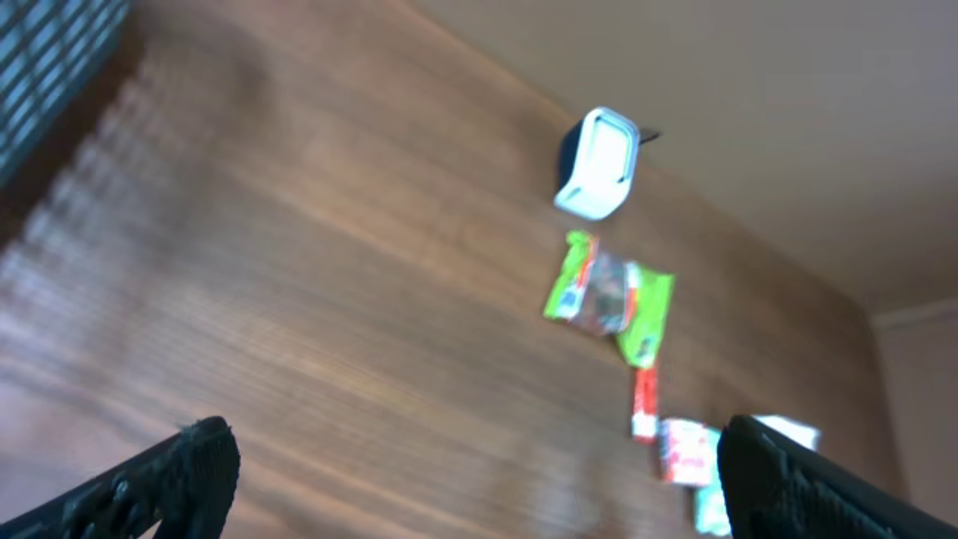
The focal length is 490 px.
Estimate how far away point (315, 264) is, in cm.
48.0
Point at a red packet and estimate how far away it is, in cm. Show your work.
Position in the image: (647, 375)
Edge pixels: (645, 369), (645, 442)
Span in the image = 442 − 369 = 73 px
Actual span ≈ 9.2 cm
Depth = focal length × actual span / span in the image = 490 × 9.2 / 73 = 61.8 cm
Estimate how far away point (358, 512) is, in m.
0.42
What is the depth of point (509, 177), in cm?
64.9
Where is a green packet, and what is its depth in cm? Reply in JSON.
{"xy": [609, 297], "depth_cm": 60.5}
